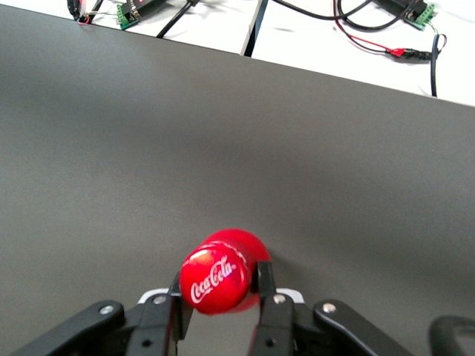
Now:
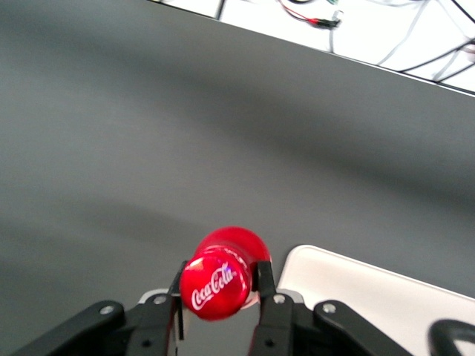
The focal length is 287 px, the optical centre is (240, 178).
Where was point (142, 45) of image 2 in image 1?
[130, 96]
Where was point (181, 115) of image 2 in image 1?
[190, 204]
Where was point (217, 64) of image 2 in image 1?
[251, 120]
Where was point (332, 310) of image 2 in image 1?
on the gripper
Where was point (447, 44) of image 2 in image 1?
out of view
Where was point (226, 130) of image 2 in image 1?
[272, 230]
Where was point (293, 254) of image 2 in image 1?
out of view
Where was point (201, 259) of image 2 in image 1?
moved
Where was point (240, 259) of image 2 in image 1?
moved
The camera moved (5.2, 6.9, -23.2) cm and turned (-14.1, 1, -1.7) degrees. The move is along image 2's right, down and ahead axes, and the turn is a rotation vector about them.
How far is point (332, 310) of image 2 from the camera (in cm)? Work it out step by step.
Match in image 1: it moves with the camera, so can't triangulate
Estimated depth ~ 9.8 cm
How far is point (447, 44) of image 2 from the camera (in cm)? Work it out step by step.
Match in image 1: out of view, so can't triangulate
Estimated depth ~ 52.2 cm
